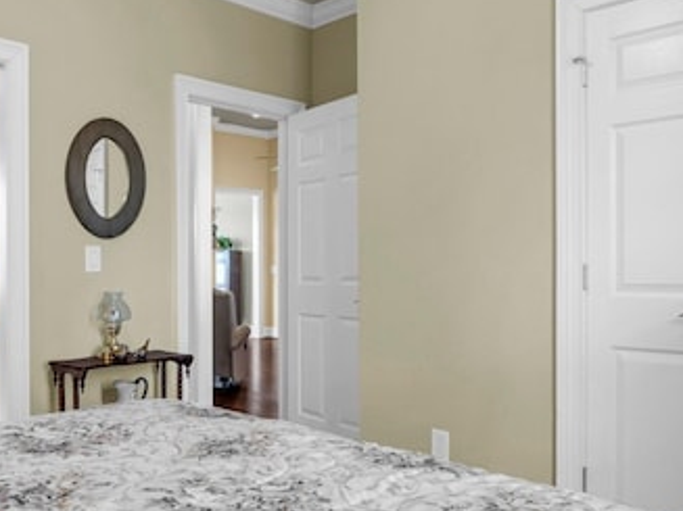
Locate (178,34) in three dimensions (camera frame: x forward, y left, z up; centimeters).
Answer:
(379, 88, 119)

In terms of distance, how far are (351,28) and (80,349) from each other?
249 cm

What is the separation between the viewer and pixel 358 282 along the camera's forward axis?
151 inches

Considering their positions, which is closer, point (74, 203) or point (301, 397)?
point (74, 203)

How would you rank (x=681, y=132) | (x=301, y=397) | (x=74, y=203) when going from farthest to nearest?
(x=301, y=397) → (x=74, y=203) → (x=681, y=132)

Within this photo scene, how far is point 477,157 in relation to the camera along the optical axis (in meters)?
3.16

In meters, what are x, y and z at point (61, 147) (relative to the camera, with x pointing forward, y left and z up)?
(3.24, 1.33, 0.52)

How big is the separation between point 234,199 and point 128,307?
25.2 feet

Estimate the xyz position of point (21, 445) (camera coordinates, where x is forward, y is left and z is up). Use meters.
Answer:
(1.47, 0.71, -0.42)

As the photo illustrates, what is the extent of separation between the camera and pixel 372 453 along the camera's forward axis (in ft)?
4.96

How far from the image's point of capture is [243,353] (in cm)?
878

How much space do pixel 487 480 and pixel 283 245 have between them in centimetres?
322

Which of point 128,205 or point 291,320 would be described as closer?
point 128,205

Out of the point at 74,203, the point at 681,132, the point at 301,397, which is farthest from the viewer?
the point at 301,397

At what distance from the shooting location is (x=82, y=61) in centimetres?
335

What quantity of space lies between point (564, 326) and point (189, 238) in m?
1.93

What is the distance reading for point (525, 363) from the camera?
2994mm

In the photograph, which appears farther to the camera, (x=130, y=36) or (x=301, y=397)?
(x=301, y=397)

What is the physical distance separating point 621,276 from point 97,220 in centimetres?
228

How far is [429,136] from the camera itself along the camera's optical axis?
3.32 m

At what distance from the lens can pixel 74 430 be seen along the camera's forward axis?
1630mm

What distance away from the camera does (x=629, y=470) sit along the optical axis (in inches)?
109

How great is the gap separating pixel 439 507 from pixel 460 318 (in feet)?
6.70
